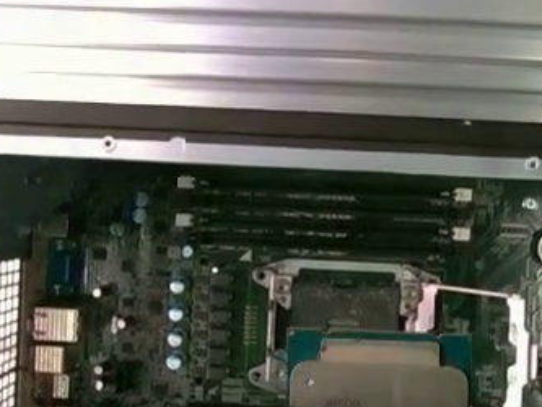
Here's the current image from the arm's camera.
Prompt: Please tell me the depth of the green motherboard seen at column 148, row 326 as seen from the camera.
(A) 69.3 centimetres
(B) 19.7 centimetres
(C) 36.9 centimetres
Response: (C)

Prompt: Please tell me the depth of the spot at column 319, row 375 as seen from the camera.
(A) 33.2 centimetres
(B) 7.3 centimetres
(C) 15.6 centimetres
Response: (C)

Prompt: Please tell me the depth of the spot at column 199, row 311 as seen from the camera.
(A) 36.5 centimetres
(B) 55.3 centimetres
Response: (A)

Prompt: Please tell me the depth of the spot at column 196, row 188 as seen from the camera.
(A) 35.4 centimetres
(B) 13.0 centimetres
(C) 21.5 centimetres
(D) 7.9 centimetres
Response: (A)

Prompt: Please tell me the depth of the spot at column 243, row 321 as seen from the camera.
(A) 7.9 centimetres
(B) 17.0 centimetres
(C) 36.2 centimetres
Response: (C)

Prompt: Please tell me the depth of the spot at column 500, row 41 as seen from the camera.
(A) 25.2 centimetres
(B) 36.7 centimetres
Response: (B)

